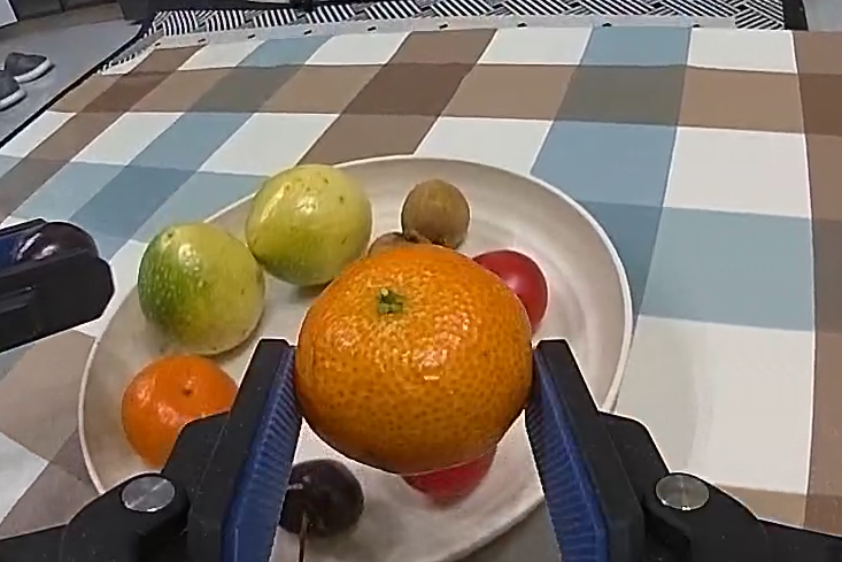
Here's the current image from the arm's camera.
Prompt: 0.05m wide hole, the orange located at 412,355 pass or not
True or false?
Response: true

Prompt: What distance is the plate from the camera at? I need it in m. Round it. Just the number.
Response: 0.19

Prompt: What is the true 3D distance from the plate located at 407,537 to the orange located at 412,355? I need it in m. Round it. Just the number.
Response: 0.11

